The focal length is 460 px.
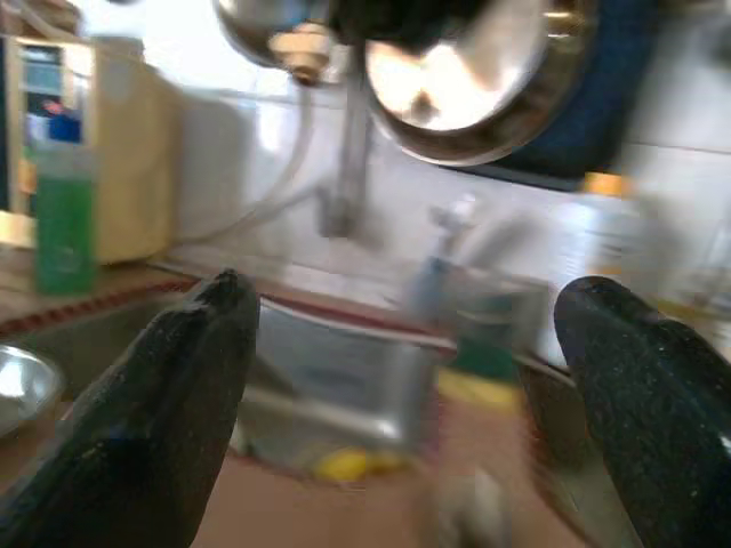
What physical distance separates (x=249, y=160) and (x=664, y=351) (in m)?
0.689

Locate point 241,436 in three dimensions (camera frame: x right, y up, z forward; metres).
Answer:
(-0.134, -0.182, 0.496)

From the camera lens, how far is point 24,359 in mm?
308

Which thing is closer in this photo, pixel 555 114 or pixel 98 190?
pixel 555 114

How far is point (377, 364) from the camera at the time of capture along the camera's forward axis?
58.3 centimetres

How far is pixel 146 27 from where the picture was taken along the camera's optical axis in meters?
0.724

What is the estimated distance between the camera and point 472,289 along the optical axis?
521mm

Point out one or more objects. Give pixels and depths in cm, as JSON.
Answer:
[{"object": "tap", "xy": [343, 159], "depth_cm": 62.6}, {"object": "pan", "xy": [457, 81], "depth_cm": 52.2}]

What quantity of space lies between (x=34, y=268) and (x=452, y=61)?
1.731 ft

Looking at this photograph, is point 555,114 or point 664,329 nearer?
point 664,329

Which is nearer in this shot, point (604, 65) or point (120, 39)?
point (604, 65)

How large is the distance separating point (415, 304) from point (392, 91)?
0.867ft

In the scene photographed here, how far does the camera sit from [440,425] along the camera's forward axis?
0.363 m

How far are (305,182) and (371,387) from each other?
1.004ft

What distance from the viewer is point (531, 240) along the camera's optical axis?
59.1 cm

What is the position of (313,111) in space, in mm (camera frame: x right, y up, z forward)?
(-74, 222, 656)

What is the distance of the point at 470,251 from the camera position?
61.5 cm

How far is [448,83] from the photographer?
0.527 meters
